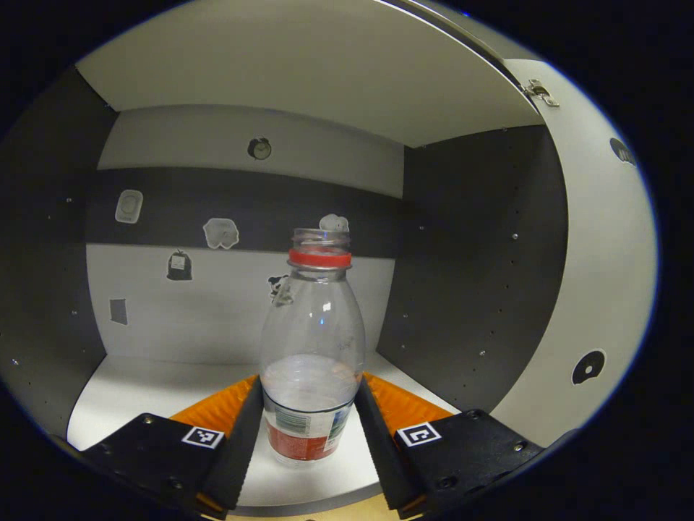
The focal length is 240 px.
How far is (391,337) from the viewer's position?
0.393 meters

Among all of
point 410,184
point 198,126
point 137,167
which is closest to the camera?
point 137,167

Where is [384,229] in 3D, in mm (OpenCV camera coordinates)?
(62, -58, 374)

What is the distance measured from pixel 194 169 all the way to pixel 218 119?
0.298ft

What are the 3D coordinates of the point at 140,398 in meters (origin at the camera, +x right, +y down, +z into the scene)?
(-0.246, 0.200, 0.147)

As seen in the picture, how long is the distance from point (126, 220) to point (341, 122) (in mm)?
345

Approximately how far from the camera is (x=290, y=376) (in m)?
0.095

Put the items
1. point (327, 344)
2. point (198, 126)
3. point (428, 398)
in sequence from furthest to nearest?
point (428, 398) → point (198, 126) → point (327, 344)

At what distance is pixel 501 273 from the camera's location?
0.226 m

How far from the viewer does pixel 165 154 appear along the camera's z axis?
0.196 meters

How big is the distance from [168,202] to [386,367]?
44.6 cm

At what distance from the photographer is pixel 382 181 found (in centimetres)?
36.1

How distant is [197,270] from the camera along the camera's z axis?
0.250 metres

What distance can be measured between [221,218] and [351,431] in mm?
340

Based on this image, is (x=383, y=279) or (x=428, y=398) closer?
(x=428, y=398)

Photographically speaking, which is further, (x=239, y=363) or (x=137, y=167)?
(x=239, y=363)

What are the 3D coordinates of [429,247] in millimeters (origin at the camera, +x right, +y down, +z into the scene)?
(126, -23, 335)

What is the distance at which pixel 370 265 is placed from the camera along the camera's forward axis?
0.375m

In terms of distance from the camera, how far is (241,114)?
233mm

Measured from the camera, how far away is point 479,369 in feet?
0.742

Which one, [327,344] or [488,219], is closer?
[327,344]

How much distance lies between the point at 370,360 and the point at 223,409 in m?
0.354

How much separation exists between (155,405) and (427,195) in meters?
0.508
